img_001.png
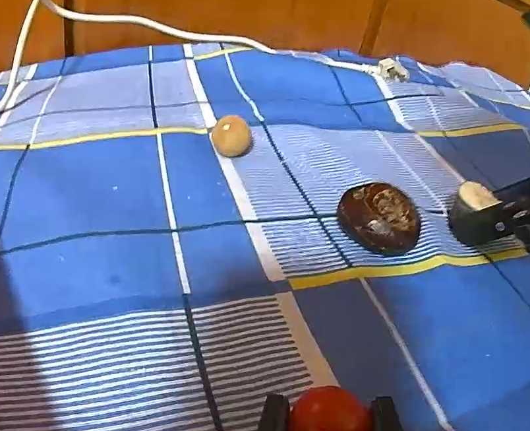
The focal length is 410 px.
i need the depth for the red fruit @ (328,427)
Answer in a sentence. Along the camera's viewing axis, the red fruit @ (328,427) is 9.6 cm out.
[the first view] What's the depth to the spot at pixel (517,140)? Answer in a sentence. The camera sees the spot at pixel (517,140) at a depth of 34.8 cm.
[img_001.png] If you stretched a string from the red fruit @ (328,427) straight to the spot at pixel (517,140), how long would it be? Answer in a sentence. The distance of the red fruit @ (328,427) from the spot at pixel (517,140) is about 37.1 cm.
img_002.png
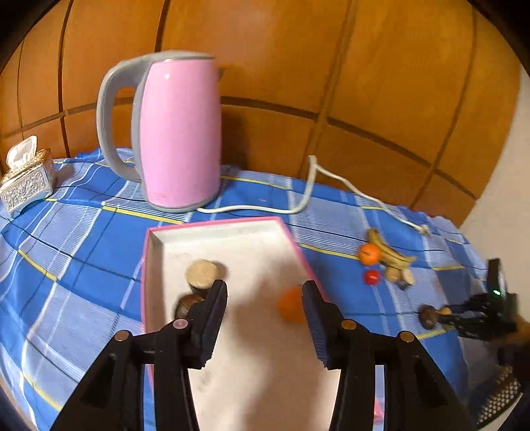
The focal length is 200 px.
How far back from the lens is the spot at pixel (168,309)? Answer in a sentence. In this image, the depth of the spot at pixel (168,309) is roughly 19.6 cm.
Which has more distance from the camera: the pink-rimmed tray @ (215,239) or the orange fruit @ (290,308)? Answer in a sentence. Given the orange fruit @ (290,308) and the pink-rimmed tray @ (215,239), the farther one from the lens is the pink-rimmed tray.
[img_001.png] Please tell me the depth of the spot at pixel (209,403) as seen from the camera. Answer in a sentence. The camera is separated from the spot at pixel (209,403) by 12.5 cm.
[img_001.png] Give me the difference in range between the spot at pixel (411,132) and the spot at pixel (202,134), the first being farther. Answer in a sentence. The spot at pixel (411,132) is more remote from the camera than the spot at pixel (202,134) by 6.0 cm.
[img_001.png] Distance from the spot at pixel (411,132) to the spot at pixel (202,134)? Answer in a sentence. Measured in 3D, the distance from the spot at pixel (202,134) to the spot at pixel (411,132) is 18.3 cm.
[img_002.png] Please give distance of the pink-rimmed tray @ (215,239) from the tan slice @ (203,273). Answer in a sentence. Going straight from the pink-rimmed tray @ (215,239) to the tan slice @ (203,273) covers 7.9 cm.
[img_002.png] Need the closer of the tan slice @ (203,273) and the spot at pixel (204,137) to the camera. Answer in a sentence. Between the tan slice @ (203,273) and the spot at pixel (204,137), the one that comes first in depth is the tan slice @ (203,273).
